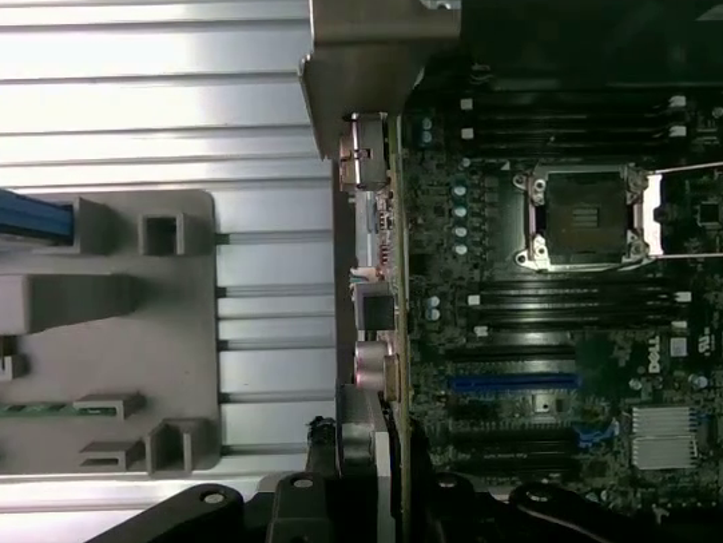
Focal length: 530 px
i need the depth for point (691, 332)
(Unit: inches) 15.0 in
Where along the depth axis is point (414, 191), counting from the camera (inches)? 14.7 in
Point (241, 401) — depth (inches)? 15.3 in
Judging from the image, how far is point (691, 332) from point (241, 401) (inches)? 13.0 in
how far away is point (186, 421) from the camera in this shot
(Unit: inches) 14.8 in
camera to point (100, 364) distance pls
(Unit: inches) 14.8 in
